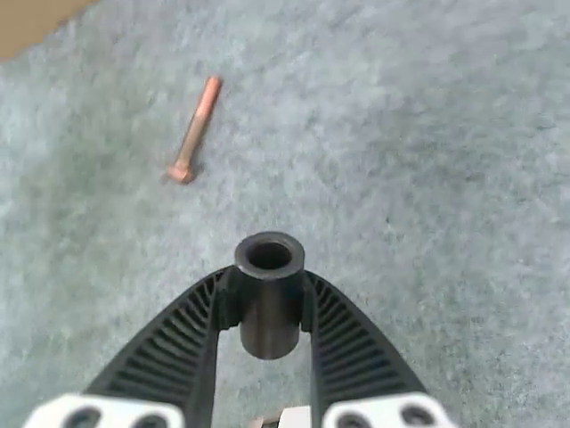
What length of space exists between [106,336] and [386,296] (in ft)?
0.612

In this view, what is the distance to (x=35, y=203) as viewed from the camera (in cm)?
27.9

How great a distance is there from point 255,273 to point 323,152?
0.169 meters

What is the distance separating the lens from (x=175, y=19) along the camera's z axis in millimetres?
281

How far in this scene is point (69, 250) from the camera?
10.82 inches

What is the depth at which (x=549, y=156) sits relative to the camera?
25.5cm

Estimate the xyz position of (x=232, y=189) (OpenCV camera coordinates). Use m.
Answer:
(-0.041, -0.017, 0.270)

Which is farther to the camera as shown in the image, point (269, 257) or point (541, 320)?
point (541, 320)

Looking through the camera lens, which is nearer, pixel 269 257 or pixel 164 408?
pixel 164 408

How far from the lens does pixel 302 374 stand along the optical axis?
256 mm

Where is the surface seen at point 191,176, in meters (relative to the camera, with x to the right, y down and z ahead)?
(-0.069, -0.025, 0.270)

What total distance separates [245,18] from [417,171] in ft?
0.513

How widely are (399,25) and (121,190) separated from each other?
217 millimetres

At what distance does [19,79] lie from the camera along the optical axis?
0.287 m

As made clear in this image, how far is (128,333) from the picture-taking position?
0.267m

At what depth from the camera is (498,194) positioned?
256 mm

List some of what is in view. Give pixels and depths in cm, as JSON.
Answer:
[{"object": "dark sleeve", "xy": [269, 322], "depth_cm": 11.9}, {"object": "bolt", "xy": [194, 144], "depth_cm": 26.8}]

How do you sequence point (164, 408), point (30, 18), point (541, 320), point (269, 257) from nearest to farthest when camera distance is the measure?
point (164, 408) < point (269, 257) < point (541, 320) < point (30, 18)
